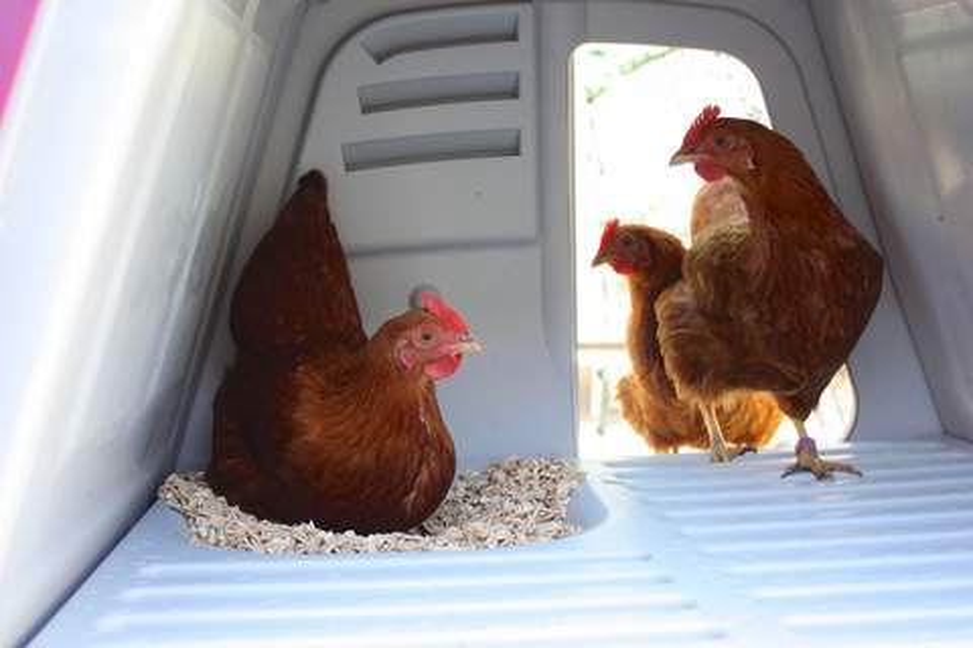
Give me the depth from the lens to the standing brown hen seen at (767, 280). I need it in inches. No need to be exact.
65
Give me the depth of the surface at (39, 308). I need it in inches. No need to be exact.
43
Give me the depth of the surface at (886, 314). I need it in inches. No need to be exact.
69
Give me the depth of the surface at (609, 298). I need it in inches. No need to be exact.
91
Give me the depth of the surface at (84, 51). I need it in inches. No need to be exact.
43
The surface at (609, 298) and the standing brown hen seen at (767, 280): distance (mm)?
654
